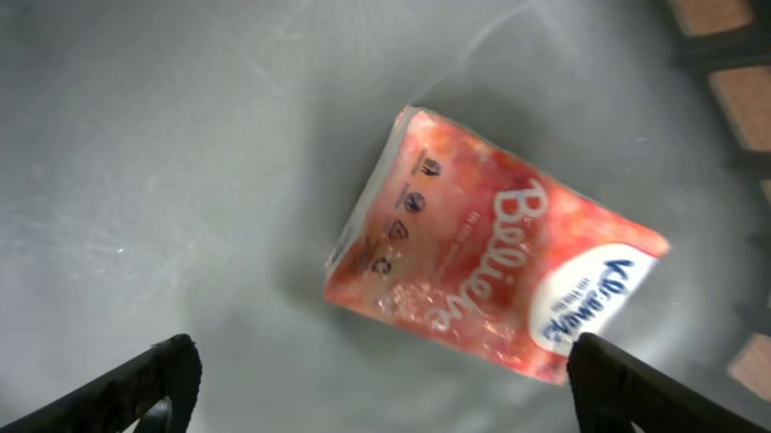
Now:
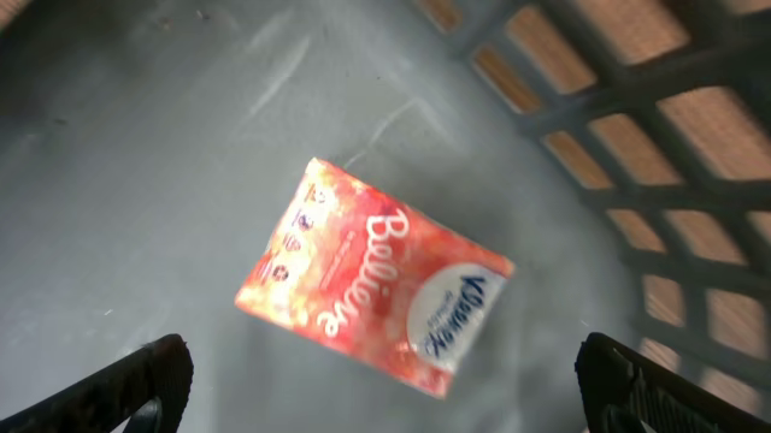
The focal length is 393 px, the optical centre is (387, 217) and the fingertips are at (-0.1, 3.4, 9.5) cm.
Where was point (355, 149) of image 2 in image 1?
[441, 65]
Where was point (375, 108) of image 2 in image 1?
[476, 6]
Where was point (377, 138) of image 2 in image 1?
[473, 51]
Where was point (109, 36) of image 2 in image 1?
out of view
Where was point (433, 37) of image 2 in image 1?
out of view
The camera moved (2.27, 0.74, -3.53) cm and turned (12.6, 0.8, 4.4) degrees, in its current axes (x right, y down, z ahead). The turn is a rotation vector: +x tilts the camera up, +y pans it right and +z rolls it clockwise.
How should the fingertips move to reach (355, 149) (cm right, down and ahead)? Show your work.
Same point in image 1: (441, 65)
Lens distortion: small
With the camera's turn undone = (441, 65) rotated by (-12.6, -0.8, -4.4) degrees = (425, 155)
Disparity in x = 425 - 355 = 70 px
Pixels from centre = 425 - 387 = 38 px
Depth = (focal length · move right - pixels from centre · move ahead) / disparity = (393 · 2.27 - 38 · (-3.53)) / 70 = (892.11 - (-134.14)) / 70 = 1026.25 / 70 = 14.7 cm
Right of the camera = (x - centre x) · depth / focal length = (355 - 387) · 14.7 / 393 = -1.2 cm
Down from the camera = (y - centre y) · depth / focal length = (149 - 217) · 14.7 / 393 = -2.5 cm
From the fingertips = (right, down, depth) - fingertips = (-1.2, -2.5, 14.7) - (-0.1, 3.4, 9.5) = (-1.1, -5.9, 5.2) cm
Between the fingers? no
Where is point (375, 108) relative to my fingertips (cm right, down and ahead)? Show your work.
Same point in image 1: (476, 6)
Lens distortion: small
With the camera's turn undone = (476, 6) rotated by (-12.6, -0.8, -4.4) degrees = (451, 102)
Disparity in x = 451 - 375 = 76 px
Pixels from centre = 451 - 387 = 64 px
Depth = (focal length · move right - pixels from centre · move ahead) / disparity = (393 · 2.27 - 64 · (-3.53)) / 76 = (892.11 - (-225.92)) / 76 = 1118.03 / 76 = 14.7 cm
Right of the camera = (x - centre x) · depth / focal length = (375 - 387) · 14.7 / 393 = -0.4 cm
Down from the camera = (y - centre y) · depth / focal length = (108 - 217) · 14.7 / 393 = -4.1 cm
From the fingertips = (right, down, depth) - fingertips = (-0.4, -4.1, 14.7) - (-0.1, 3.4, 9.5) = (-0.3, -7.5, 5.2) cm
Between the fingers? no
